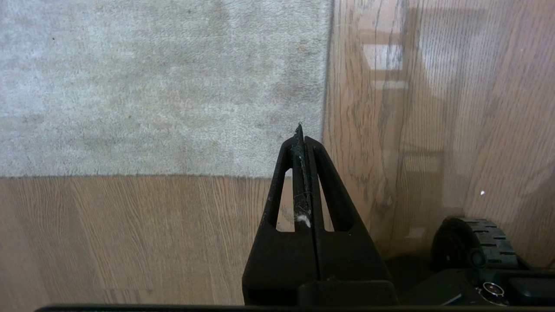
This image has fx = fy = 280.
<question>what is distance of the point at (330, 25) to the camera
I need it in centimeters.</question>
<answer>Around 43.1 cm</answer>
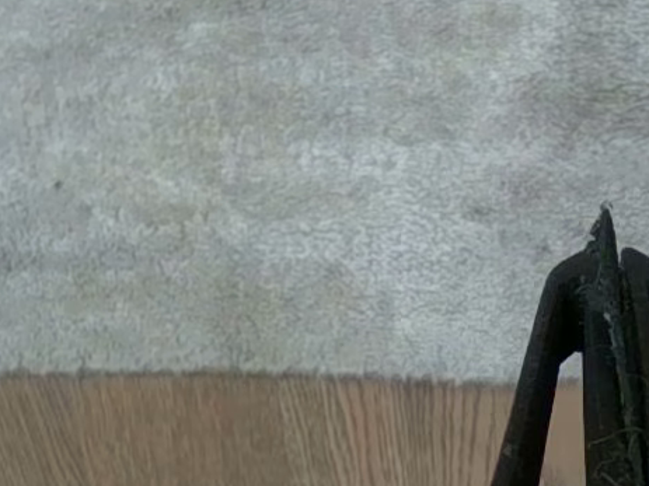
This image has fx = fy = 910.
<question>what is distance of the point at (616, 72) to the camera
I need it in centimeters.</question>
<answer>Around 43.7 cm</answer>
